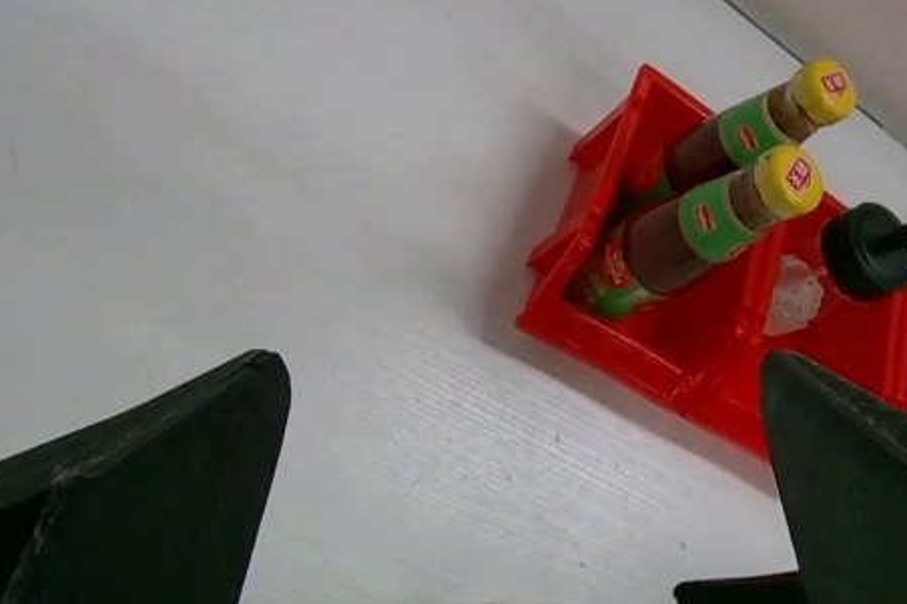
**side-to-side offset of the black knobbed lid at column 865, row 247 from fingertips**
7.9 in right

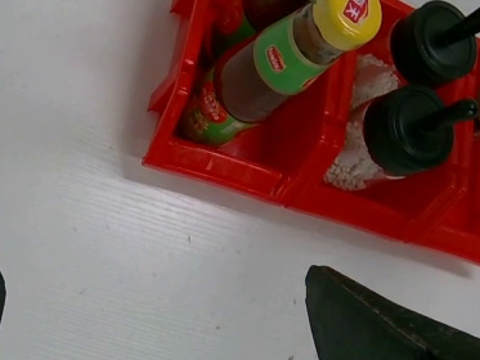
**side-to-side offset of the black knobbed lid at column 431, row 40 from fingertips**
7.7 in right

